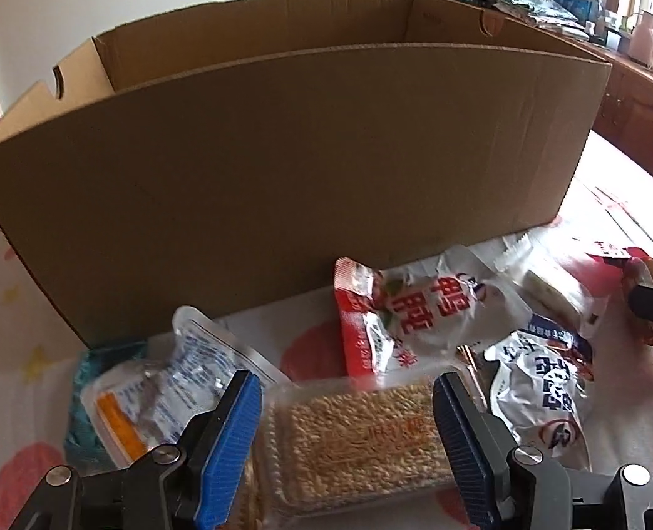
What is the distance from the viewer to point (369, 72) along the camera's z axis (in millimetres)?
132

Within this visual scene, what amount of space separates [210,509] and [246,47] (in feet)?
1.020

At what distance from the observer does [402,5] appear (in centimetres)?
28.5

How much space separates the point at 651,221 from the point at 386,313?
0.848ft

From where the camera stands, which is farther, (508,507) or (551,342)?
(551,342)

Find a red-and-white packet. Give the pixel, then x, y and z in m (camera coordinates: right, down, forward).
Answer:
(412, 318), at (0.041, 0.026, 0.181)

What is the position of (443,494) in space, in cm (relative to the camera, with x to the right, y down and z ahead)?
(4.4, 8.8, 12.5)

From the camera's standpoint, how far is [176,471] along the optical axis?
69 millimetres

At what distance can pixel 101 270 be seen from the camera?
0.494 ft

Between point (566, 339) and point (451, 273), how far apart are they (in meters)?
0.070

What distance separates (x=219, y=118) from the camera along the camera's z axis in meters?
0.126

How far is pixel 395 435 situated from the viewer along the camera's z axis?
131mm

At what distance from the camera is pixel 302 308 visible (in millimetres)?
192

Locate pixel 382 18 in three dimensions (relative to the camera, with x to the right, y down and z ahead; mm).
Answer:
(47, -220, 290)

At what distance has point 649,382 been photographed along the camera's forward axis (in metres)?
0.147

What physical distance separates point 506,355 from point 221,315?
0.460 ft

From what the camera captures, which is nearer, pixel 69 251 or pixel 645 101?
pixel 69 251

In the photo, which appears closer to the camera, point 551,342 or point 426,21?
point 551,342
